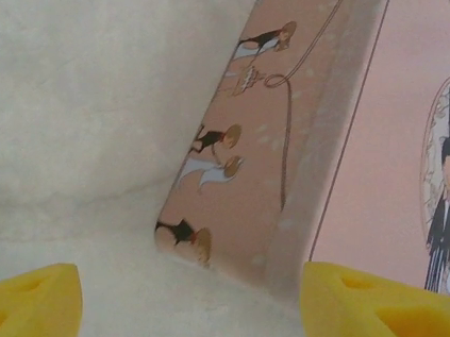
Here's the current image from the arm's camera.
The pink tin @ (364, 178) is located 9 cm from the end effector's fingertips.
